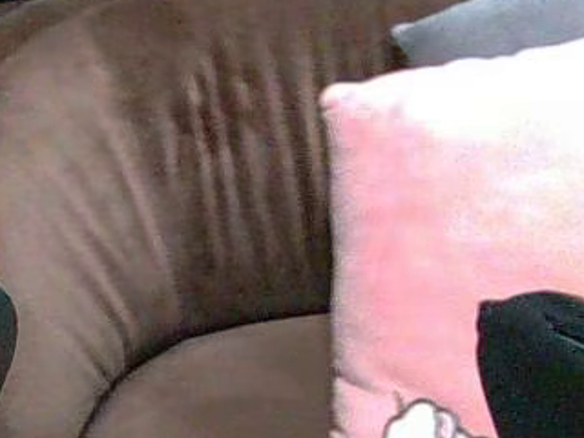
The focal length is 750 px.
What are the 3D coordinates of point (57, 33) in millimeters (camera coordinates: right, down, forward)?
(-227, -179, 707)

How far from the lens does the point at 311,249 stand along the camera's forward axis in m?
0.804

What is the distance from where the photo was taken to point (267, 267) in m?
0.795

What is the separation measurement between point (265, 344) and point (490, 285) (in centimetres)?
32.1

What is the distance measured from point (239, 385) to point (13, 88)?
13.71 inches

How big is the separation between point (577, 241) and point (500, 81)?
0.134m

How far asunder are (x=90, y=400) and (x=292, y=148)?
325 mm

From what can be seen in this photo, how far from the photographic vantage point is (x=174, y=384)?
723 millimetres

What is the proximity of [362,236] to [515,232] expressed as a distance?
0.110 metres

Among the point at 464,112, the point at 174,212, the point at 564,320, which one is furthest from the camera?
the point at 174,212

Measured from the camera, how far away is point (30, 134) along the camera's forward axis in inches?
24.79

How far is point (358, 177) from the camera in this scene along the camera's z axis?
0.602 meters

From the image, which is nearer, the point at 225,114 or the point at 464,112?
the point at 464,112

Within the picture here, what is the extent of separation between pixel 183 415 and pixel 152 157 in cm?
25.1

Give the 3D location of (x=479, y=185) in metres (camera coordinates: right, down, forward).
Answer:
(0.127, -0.022, 0.543)

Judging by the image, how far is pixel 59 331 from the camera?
61.6 cm

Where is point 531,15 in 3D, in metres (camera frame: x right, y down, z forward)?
(0.203, -0.174, 0.691)

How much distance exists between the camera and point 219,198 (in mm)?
762

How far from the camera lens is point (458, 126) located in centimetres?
56.4

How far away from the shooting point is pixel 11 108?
0.629 m

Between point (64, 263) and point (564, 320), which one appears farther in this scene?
point (64, 263)

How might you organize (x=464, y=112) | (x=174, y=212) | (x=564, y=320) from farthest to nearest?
1. (x=174, y=212)
2. (x=464, y=112)
3. (x=564, y=320)

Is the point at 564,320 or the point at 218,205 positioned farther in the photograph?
the point at 218,205
